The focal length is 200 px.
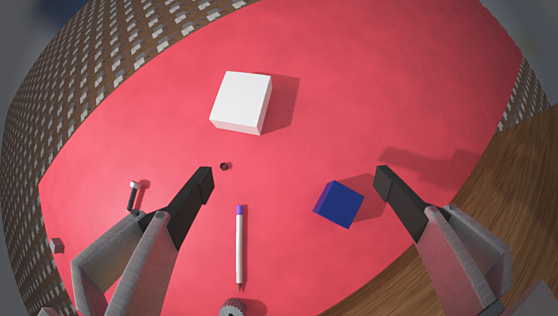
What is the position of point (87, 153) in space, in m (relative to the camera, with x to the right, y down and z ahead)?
(-0.368, -0.009, 0.268)

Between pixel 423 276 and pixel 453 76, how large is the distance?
535 millimetres

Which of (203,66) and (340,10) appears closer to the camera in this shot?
(203,66)

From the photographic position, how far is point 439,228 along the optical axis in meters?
0.06

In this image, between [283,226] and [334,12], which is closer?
[283,226]

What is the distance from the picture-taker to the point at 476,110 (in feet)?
0.86

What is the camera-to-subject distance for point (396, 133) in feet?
0.84

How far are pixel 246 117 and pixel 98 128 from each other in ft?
1.02

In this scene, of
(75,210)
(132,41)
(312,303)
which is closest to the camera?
(312,303)

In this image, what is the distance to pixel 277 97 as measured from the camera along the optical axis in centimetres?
27.3

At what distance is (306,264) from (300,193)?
89mm

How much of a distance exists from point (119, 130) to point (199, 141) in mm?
169

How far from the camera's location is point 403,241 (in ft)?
0.74

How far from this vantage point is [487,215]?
1.232ft

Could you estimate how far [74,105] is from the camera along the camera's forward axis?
1117mm

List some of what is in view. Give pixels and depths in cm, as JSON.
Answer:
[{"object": "bolt", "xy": [133, 194], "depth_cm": 23.7}, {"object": "gear", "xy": [233, 308], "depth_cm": 19.3}, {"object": "nut", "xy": [226, 166], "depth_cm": 24.9}, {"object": "pen", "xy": [239, 246], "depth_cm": 22.6}, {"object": "box", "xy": [242, 102], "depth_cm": 23.8}, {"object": "block", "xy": [338, 204], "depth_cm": 20.2}]

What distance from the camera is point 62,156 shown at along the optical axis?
27.1 cm

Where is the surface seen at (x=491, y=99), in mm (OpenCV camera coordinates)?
(488, -134, 268)
